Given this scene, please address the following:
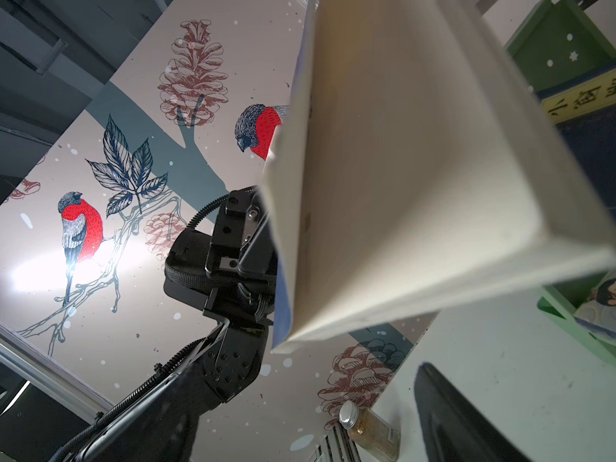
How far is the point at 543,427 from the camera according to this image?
34.1 cm

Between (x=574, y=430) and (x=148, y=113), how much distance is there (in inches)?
35.85

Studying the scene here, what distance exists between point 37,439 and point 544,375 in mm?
1060

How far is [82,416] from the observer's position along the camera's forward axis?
58.9 cm

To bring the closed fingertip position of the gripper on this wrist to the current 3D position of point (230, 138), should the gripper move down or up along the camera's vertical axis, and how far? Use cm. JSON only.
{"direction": "up", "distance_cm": 26.3}

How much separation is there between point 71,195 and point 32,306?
0.25 m

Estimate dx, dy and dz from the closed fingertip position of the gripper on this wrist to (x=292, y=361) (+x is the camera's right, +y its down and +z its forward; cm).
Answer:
(-3.9, 26.4, 57.5)

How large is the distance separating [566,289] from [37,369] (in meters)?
0.94

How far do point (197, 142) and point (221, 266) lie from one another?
0.53 meters

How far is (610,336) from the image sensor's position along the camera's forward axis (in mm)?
225

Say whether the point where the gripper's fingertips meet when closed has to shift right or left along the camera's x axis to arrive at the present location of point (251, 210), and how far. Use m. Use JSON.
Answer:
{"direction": "left", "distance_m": 0.044}

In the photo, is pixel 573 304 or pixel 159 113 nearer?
pixel 573 304

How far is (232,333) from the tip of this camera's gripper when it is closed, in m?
0.19

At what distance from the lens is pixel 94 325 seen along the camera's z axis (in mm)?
621

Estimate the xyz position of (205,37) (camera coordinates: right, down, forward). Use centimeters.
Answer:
(-24.8, -44.0, 62.4)

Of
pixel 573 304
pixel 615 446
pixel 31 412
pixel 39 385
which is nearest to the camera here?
pixel 573 304

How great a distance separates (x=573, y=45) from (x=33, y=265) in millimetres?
986

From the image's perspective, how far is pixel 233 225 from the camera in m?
0.21

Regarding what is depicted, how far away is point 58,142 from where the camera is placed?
0.60 m

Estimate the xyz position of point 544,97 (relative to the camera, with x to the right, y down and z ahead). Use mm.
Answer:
(201, -106, 218)

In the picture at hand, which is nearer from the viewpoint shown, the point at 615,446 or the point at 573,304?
the point at 573,304

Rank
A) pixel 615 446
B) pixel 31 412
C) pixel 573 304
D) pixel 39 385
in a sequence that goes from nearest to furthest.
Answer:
1. pixel 573 304
2. pixel 615 446
3. pixel 39 385
4. pixel 31 412

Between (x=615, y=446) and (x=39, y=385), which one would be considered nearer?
(x=615, y=446)

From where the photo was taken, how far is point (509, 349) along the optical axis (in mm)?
439

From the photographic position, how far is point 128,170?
0.62 m

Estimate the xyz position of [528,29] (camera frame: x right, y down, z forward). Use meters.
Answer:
(0.197, -0.169, 0.228)

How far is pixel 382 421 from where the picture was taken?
506 millimetres
